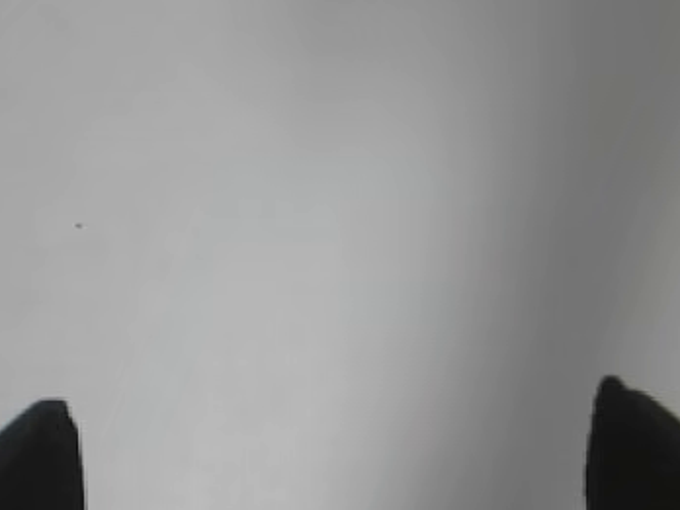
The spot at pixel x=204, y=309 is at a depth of 28.3 cm.
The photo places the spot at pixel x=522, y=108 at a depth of 26.4 cm.
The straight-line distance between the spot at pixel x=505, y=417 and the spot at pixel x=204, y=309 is 9.5 cm.
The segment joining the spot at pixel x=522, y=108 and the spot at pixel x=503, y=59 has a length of 1.4 cm.
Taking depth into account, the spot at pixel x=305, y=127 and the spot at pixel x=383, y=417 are 9.0 cm apart.
